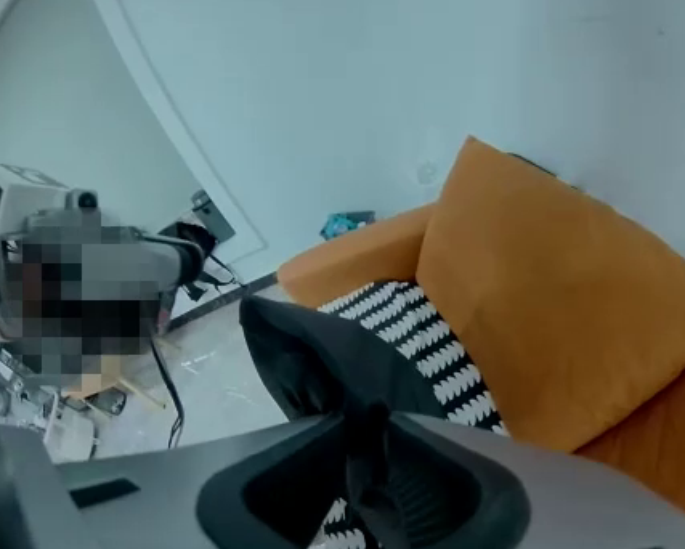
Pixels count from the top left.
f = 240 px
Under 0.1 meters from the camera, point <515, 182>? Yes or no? no
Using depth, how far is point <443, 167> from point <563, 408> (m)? 0.990 meters
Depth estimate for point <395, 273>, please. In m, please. 0.667 meters
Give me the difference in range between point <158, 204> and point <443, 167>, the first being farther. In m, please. 0.305 meters
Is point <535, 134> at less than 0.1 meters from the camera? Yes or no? no
